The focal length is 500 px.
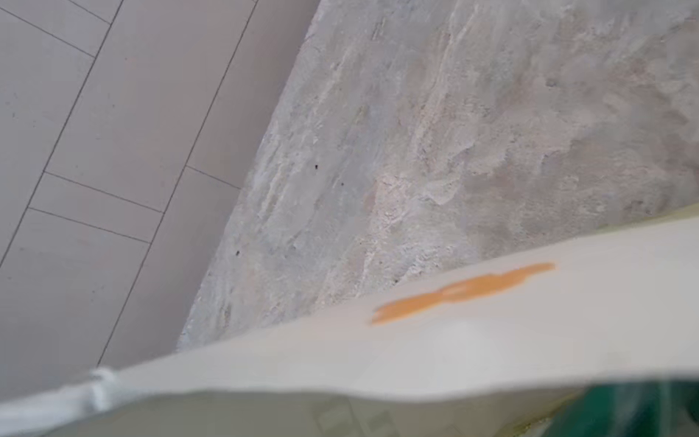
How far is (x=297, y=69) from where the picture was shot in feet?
2.12

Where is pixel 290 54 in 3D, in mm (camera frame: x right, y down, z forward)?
(-71, -208, 721)

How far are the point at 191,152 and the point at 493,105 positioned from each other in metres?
0.42

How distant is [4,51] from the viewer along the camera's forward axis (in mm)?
570

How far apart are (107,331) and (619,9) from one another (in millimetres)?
657

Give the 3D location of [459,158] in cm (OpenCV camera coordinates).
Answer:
(9.6, -4.6, 41.4)

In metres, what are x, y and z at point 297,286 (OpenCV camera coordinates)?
(-0.045, 0.065, 0.521)

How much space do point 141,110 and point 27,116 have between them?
0.329 feet

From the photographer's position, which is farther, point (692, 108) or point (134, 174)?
point (134, 174)

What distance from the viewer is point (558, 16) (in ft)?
1.25

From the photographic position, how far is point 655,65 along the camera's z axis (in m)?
0.31

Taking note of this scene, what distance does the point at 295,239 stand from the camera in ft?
1.79

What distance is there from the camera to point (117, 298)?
683mm

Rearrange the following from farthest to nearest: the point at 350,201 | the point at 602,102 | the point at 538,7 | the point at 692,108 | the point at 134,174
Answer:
the point at 134,174, the point at 350,201, the point at 538,7, the point at 602,102, the point at 692,108

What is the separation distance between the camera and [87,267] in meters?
0.66

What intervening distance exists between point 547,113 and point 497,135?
45 millimetres

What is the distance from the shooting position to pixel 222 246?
641 mm

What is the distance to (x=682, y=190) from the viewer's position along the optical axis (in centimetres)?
27.3

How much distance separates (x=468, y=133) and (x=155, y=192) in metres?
0.42

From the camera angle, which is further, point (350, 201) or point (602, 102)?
point (350, 201)

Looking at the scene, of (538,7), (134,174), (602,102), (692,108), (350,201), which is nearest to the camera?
(692,108)

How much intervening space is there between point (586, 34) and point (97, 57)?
0.51 m
